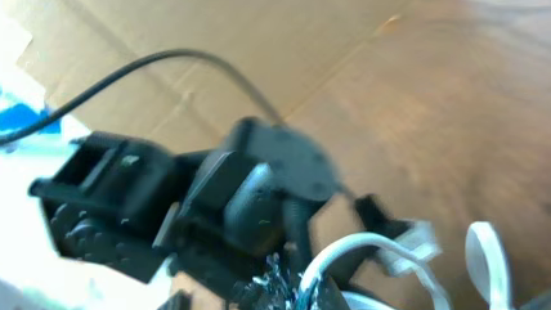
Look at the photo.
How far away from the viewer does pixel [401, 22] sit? 84.7 centimetres
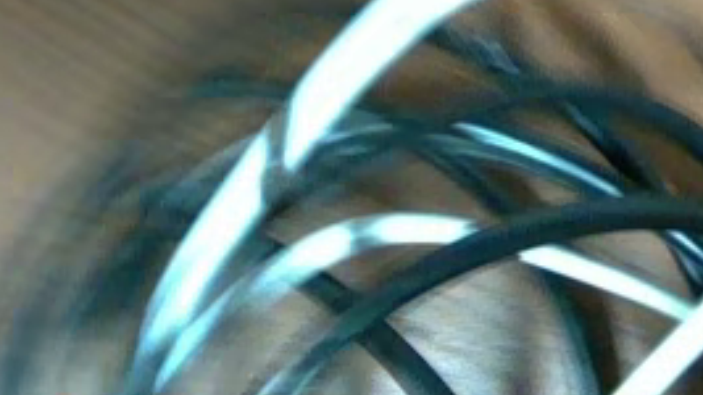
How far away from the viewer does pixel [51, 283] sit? 18.0 centimetres
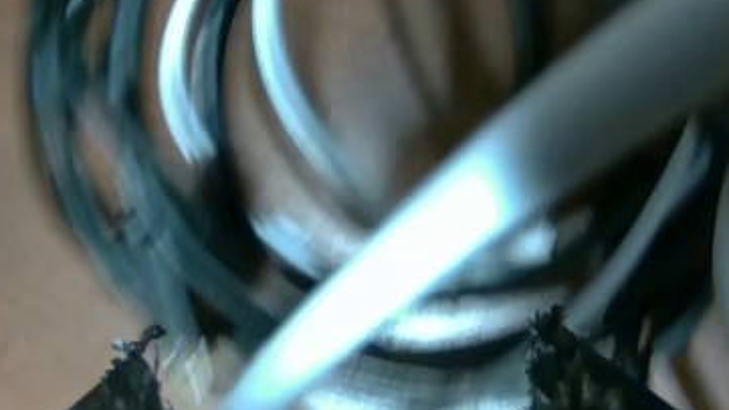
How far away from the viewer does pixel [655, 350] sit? 12.0 centimetres
